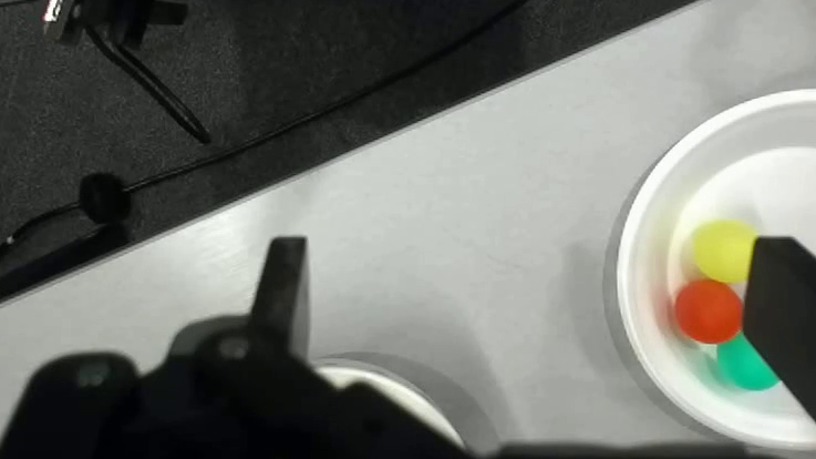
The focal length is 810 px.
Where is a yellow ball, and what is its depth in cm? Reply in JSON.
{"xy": [724, 238], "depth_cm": 48.8}
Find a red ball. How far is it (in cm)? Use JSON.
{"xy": [704, 303], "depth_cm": 48.6}
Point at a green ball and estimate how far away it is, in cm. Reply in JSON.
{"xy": [740, 366], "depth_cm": 47.9}
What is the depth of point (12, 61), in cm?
132.0
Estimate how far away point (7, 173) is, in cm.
135.1
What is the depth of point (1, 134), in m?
1.341
